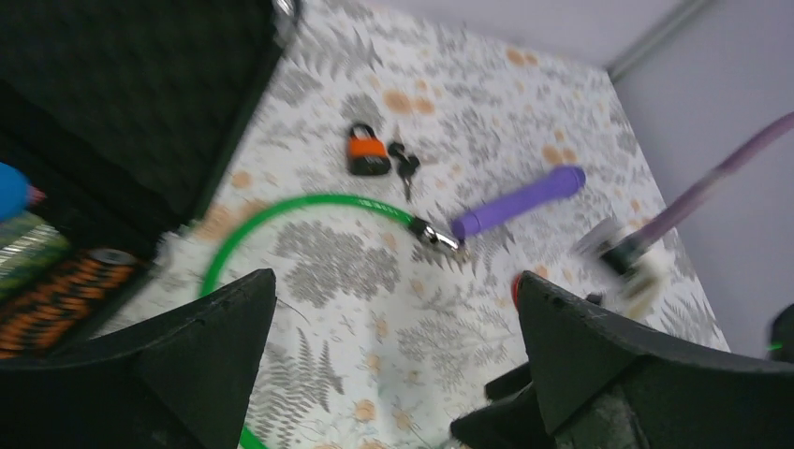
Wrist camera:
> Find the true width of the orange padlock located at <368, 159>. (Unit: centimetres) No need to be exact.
4 centimetres
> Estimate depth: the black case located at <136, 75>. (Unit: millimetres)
273 millimetres
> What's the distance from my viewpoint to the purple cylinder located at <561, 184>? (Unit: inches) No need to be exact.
21 inches
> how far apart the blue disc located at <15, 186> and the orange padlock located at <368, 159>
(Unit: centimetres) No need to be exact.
30 centimetres
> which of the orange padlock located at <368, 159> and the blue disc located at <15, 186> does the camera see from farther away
The orange padlock
